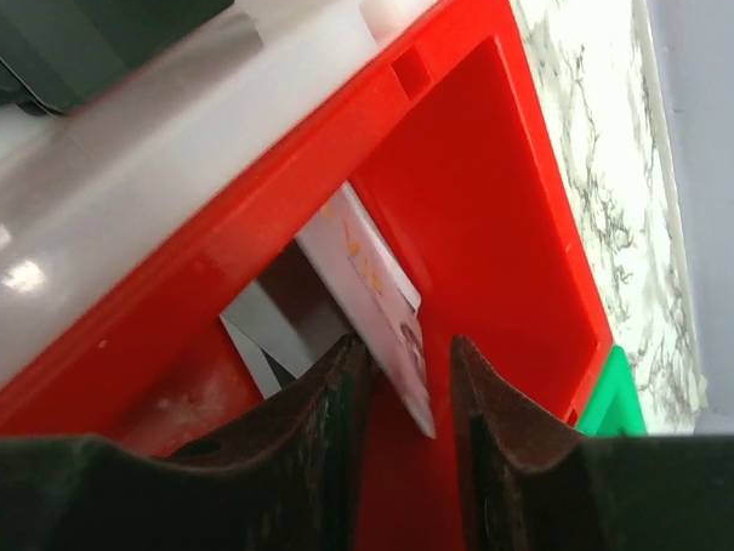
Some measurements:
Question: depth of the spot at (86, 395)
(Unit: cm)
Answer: 6.5cm

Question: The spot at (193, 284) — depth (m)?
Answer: 0.072m

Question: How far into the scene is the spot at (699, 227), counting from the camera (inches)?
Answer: 17.3in

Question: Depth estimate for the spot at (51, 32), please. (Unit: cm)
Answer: 11.8cm

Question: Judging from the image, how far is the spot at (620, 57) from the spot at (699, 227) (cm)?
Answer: 20.7cm

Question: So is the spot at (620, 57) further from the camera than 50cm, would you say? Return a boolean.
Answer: false

